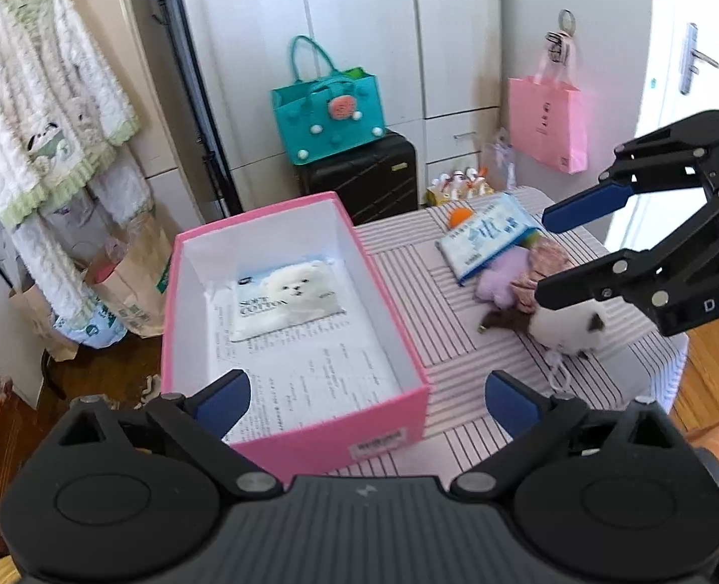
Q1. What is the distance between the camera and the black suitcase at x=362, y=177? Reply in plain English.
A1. The camera's distance to the black suitcase at x=362, y=177 comes out to 1.034 m.

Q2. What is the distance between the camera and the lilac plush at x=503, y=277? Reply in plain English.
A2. The camera's distance to the lilac plush at x=503, y=277 comes out to 0.417 m.

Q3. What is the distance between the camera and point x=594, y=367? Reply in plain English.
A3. The camera's distance to point x=594, y=367 comes out to 0.351 m.

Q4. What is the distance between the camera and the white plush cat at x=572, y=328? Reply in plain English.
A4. The camera's distance to the white plush cat at x=572, y=328 comes out to 0.330 m.

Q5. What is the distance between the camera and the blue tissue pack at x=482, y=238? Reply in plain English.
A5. The camera's distance to the blue tissue pack at x=482, y=238 comes out to 0.457 m.

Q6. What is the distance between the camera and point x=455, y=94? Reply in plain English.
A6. The camera's distance to point x=455, y=94 comes out to 1.182 m.

